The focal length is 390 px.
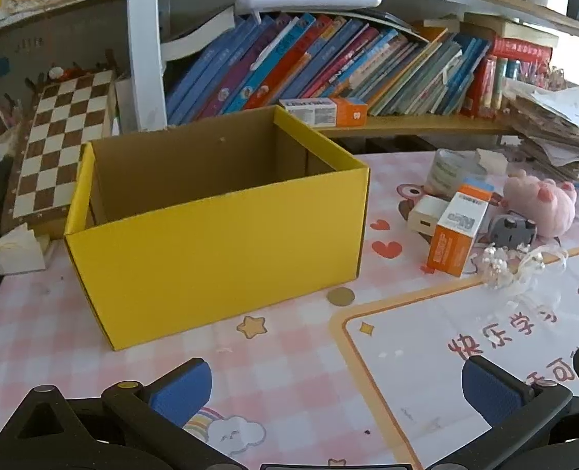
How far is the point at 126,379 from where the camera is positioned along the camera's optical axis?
0.276 meters

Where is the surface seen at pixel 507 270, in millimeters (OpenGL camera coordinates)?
(228, -35, -358)

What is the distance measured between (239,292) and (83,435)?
256 mm

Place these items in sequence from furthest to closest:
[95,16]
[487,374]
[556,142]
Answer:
[95,16]
[556,142]
[487,374]

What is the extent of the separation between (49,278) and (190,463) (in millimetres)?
408

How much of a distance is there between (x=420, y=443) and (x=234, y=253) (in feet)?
0.645

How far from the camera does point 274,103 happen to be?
25.60 inches

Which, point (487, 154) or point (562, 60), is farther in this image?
point (562, 60)

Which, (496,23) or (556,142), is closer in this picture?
(556,142)

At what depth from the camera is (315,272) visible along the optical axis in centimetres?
34.4

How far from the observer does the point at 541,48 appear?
70.2 centimetres

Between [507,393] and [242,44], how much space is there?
0.628 meters

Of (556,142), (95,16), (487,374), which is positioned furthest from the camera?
(95,16)

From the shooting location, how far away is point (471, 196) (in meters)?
0.411

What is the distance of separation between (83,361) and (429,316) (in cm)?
31.1

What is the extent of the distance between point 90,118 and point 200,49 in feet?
0.625

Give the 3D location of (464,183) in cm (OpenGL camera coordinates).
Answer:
(21.3, 6.6, -43.8)

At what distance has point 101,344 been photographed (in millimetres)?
304

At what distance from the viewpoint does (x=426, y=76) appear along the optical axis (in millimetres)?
685

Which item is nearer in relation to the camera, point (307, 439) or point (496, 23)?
point (307, 439)

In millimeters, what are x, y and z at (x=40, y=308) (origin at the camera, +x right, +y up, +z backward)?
(-265, -70, -339)

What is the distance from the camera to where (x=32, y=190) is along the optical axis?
0.422 m

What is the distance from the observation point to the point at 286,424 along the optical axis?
0.245 meters
